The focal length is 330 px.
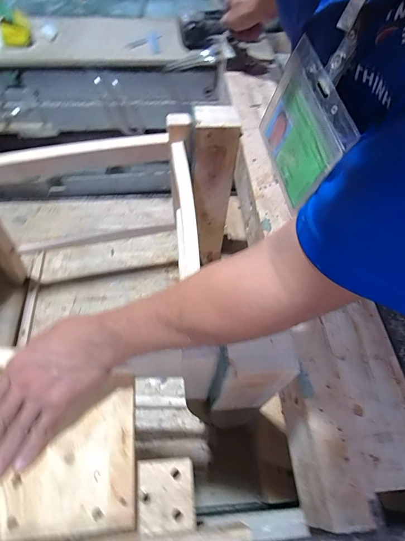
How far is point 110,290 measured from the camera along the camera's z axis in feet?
3.016

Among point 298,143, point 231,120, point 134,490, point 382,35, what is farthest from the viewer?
point 231,120

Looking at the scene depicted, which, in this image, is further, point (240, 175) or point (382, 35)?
point (240, 175)

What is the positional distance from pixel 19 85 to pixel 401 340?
0.955 metres

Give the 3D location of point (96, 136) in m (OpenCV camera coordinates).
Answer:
(-0.288, -0.363, 0.903)

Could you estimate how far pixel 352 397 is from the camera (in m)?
0.363

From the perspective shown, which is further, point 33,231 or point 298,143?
point 33,231

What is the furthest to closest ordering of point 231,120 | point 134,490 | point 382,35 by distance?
point 231,120 → point 134,490 → point 382,35

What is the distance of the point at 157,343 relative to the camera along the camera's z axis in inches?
13.16

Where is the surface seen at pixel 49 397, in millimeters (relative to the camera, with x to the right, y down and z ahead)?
(-162, 134, 353)

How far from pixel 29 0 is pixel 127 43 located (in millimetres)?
623

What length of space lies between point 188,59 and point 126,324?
70.1cm

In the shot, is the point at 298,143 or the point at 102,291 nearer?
the point at 298,143

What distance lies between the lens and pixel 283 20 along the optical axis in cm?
28.7

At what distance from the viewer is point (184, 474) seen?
372 mm

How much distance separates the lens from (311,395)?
0.362m

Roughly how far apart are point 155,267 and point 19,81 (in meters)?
0.567

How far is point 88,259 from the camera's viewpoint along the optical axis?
3.195 feet

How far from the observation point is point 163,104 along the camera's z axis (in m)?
0.860

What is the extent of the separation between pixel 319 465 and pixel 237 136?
1.705 feet

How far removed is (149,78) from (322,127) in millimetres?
722

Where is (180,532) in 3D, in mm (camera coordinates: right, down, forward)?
(-23, 267, 341)

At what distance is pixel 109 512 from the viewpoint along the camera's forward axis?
1.100 ft
